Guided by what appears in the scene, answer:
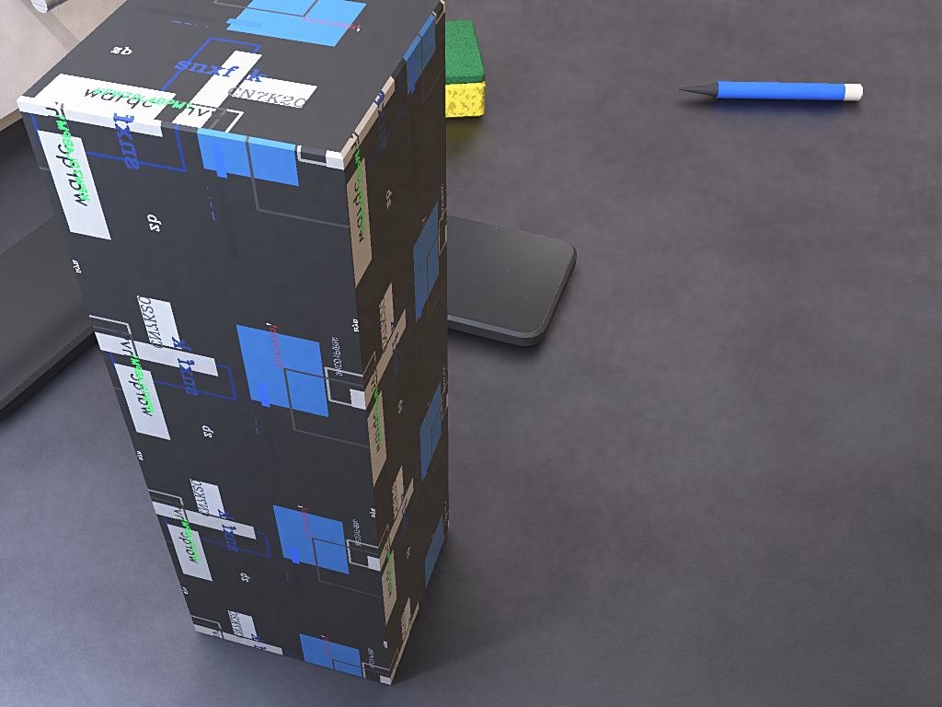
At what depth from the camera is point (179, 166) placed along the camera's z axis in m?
0.211

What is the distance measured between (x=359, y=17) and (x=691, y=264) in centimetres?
29.3

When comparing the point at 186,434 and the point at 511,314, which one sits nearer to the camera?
the point at 186,434

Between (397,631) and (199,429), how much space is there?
0.106 meters

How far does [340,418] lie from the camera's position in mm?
253

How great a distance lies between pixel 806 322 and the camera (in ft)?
1.540

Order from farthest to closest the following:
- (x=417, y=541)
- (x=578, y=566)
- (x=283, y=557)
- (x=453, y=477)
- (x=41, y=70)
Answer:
1. (x=41, y=70)
2. (x=453, y=477)
3. (x=578, y=566)
4. (x=417, y=541)
5. (x=283, y=557)

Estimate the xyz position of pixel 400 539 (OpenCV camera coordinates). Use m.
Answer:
(-0.021, 0.056, 0.314)

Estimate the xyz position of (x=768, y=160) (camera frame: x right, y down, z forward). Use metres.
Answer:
(0.158, -0.102, 0.557)

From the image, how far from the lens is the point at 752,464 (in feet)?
1.351

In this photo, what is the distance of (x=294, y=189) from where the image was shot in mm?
207

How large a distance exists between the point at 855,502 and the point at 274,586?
22.1 cm

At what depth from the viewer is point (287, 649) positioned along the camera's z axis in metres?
0.347

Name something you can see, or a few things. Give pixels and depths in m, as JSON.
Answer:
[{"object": "box", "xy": [269, 299], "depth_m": 0.231}]

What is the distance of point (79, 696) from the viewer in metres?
0.341

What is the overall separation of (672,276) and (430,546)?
0.196m

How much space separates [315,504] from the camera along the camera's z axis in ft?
0.926

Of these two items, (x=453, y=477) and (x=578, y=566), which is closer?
(x=578, y=566)
